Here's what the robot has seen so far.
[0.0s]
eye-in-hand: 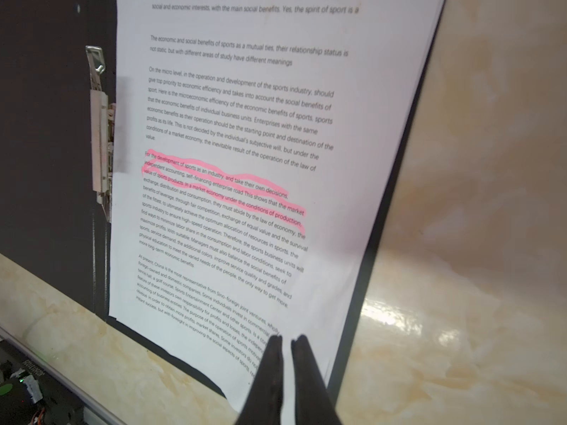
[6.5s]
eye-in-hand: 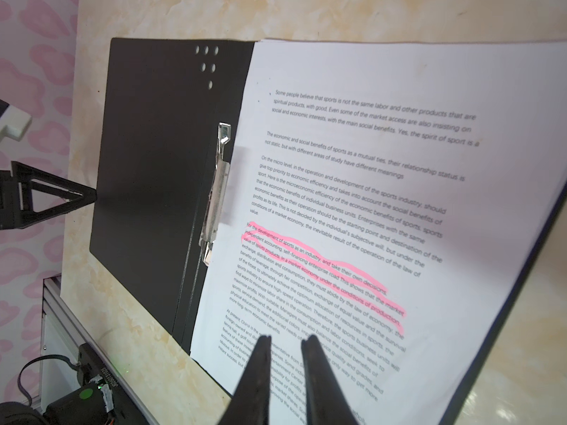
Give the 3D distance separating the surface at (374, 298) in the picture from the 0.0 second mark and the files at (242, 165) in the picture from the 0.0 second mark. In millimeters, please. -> 112
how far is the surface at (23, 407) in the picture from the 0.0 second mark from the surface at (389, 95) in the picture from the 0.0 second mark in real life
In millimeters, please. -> 515
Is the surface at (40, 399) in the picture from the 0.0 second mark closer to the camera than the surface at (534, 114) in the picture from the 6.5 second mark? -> No.
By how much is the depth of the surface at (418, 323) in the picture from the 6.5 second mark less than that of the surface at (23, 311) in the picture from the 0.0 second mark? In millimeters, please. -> 181
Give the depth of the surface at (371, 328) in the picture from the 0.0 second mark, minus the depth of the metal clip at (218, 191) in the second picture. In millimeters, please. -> -82
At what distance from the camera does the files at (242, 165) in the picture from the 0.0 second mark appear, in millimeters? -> 158
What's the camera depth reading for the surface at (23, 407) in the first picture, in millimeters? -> 304
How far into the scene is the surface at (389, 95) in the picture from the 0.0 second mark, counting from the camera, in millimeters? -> 119
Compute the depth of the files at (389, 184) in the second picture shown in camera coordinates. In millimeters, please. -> 154
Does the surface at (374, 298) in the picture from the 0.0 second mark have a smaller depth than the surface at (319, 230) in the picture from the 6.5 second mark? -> Yes.
